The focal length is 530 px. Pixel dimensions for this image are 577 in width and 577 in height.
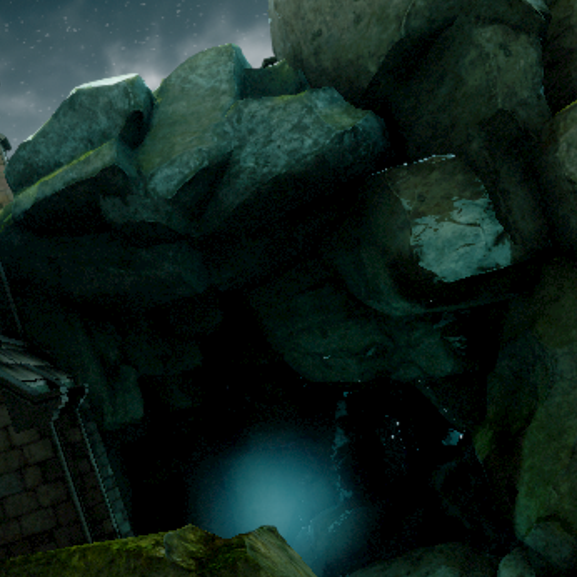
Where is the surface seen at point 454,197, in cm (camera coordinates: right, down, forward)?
(316, -170, 1143)

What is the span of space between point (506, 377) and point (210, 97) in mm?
9279

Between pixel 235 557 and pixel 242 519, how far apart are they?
21114 millimetres

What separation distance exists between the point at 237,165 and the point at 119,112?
288cm

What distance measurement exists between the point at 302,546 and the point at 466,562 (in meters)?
11.1

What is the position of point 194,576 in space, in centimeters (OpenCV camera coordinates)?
(-76, 230, 395)

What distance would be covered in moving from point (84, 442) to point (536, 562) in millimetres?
9302

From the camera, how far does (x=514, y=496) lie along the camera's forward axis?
11.0m

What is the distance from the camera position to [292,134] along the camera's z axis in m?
11.9

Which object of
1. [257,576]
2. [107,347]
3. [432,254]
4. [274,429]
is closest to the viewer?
[257,576]

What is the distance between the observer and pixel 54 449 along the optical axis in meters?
7.20

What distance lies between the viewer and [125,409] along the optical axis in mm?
15065

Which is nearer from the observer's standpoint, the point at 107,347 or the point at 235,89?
the point at 235,89

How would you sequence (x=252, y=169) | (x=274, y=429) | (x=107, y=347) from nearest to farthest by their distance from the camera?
(x=252, y=169) < (x=107, y=347) < (x=274, y=429)

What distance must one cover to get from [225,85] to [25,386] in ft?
26.8

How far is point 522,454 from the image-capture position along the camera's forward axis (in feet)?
36.2

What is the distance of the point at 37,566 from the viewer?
12.5ft

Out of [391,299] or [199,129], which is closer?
[199,129]

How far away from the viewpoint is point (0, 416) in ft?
23.2

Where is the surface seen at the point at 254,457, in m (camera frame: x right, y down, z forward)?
(-1.66, 7.79, 23.59)

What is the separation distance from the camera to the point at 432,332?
14.0m

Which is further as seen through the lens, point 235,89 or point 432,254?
point 235,89

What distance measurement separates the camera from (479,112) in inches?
440
